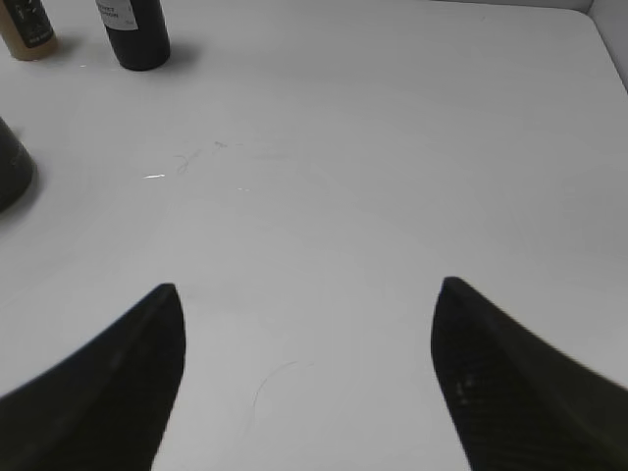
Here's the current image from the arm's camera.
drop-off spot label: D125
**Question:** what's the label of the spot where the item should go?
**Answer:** it should go to D125.

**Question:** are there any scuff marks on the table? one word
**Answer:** yes

**Question:** What's the distance from my viewpoint to point (228, 312)? Reply in plain English.
**Answer:** 34.4 cm from the camera.

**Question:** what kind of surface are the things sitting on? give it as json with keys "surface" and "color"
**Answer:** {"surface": "tabletop", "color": "light grey"}

**Question:** Relative to the camera, is the point seen at (134, 32) nearer than point (85, 264)? True or false?
**Answer:** false

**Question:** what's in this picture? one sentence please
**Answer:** a mostly bare, pale tabletop with a few scuff marks, some partly visible dark and brown containers near the left and top left edges, and two dark gripper fingers at the bottom.

